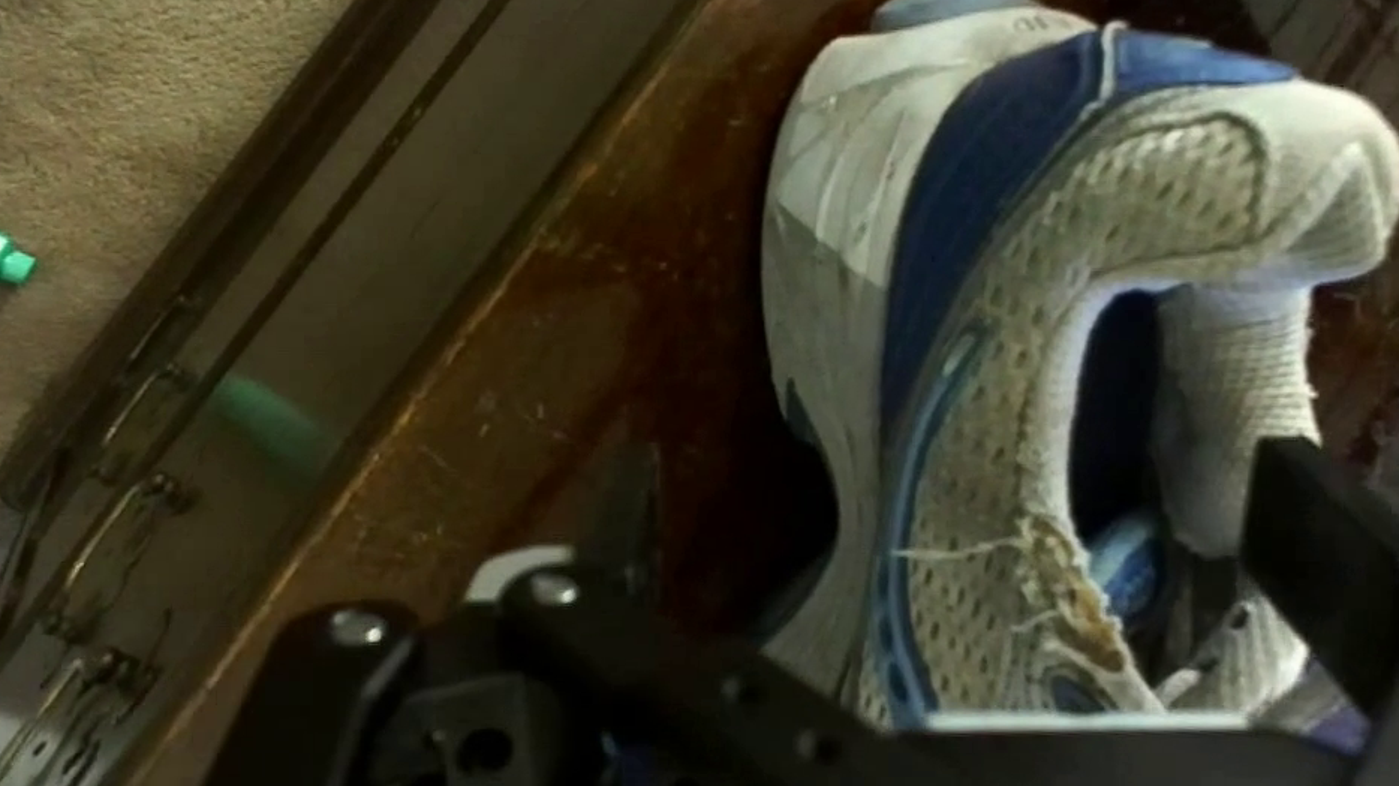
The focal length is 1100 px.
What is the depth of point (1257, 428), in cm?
19.6
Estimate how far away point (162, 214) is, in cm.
86.6
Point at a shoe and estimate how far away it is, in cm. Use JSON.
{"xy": [1074, 196], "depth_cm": 16.7}
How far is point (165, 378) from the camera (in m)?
0.579
